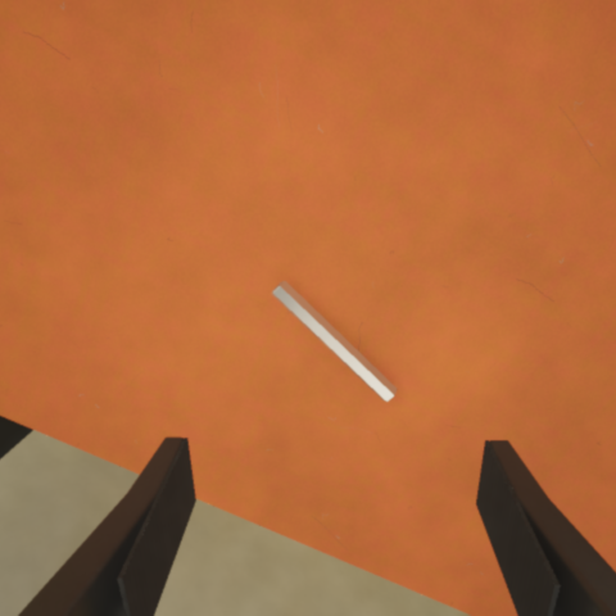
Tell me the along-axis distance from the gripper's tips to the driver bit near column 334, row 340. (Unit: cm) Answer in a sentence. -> In the pointing direction, the distance still to close between the jaws and the driver bit near column 334, row 340 is 6cm.
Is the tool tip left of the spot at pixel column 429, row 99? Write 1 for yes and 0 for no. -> 1
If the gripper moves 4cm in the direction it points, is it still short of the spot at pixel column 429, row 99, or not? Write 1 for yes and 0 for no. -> 1
